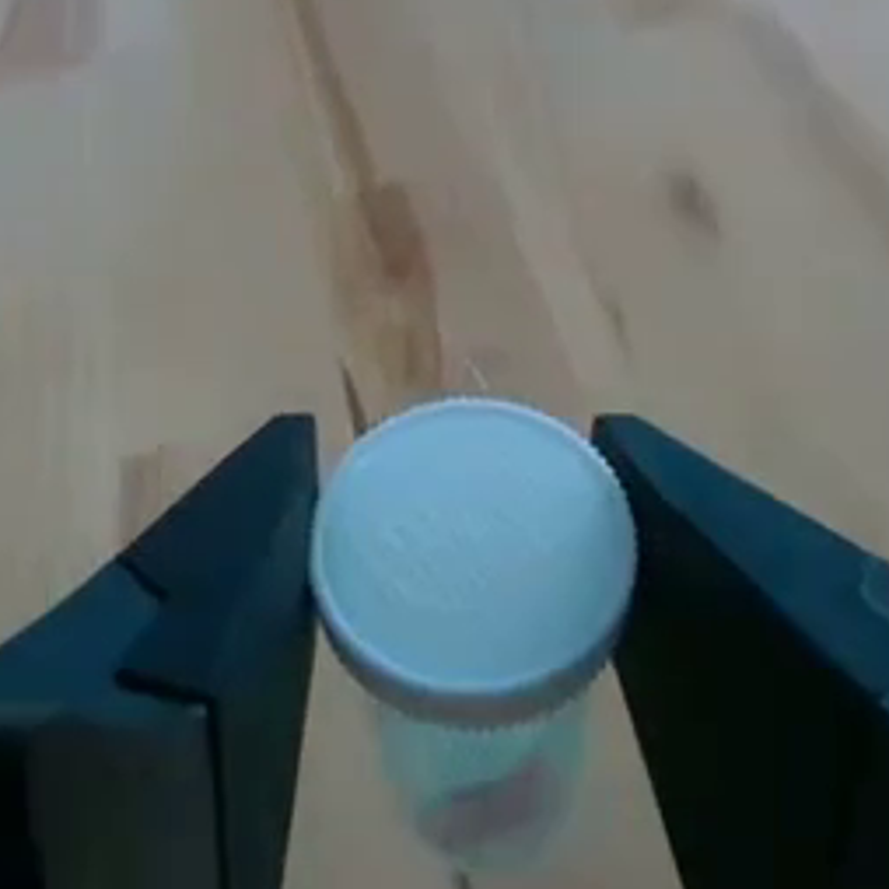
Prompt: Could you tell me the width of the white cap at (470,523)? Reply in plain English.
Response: About 0.024 metres, judging by the image.

